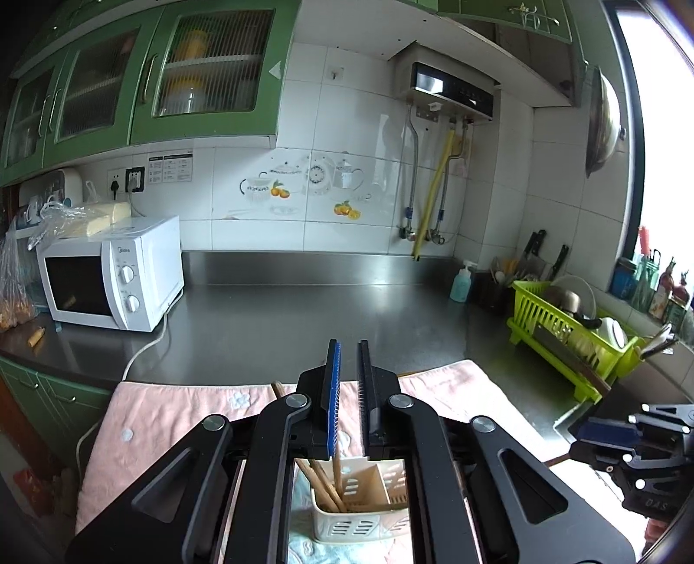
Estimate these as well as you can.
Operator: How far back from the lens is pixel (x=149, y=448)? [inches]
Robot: It's roughly 10.1in from the lens.
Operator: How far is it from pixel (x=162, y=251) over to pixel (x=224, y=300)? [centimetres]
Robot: About 25.8cm apart.
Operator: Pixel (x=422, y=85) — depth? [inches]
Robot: That's 25.1in.
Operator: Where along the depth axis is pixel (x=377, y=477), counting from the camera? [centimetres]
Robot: Roughly 20.4cm from the viewpoint.
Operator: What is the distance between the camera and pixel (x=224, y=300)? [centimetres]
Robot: Roughly 77.2cm.
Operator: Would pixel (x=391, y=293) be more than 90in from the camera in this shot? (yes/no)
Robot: no
